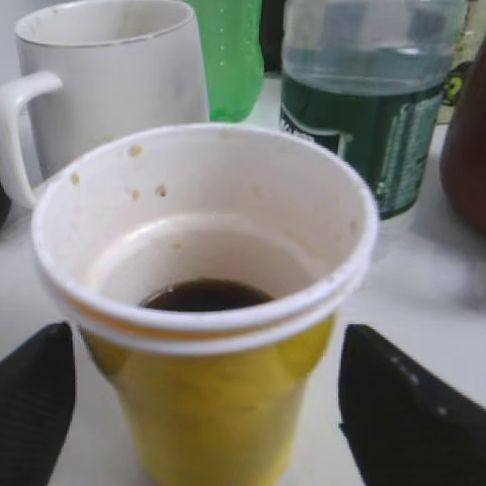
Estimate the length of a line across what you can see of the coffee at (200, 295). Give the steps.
True size ≈ 3.3 cm
Edge pixels: (152, 295), (267, 295)
Apparent size = 267 - 152 = 115 px
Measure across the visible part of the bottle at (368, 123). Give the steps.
True size ≈ 5.4 cm
Edge pixels: (281, 115), (432, 129)
Apparent size = √((432 - 281)² + (129 - 115)²) = 152 px
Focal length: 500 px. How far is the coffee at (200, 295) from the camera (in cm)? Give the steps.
Depth = focal length · true size / apparent size = 500 · 3.3 / 115 = 14.3 cm
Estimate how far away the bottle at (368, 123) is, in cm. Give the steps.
Depth = focal length · true size / apparent size = 500 · 5.4 / 152 = 17.8 cm
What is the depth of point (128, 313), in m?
0.085
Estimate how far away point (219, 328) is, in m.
0.083
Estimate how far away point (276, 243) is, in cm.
13.5
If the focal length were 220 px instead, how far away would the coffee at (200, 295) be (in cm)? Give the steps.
Depth = focal length · true size / apparent size = 220 · 3.3 / 115 = 6.3 cm
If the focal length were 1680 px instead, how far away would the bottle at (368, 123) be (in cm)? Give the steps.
Depth = focal length · true size / apparent size = 1680 · 5.4 / 152 = 59.7 cm
